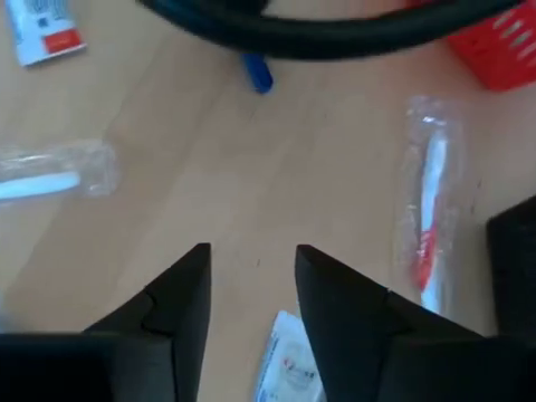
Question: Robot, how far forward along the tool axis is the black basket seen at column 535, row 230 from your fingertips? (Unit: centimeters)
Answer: approximately 5 centimeters

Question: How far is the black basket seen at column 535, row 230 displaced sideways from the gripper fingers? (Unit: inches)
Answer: right by 5 inches

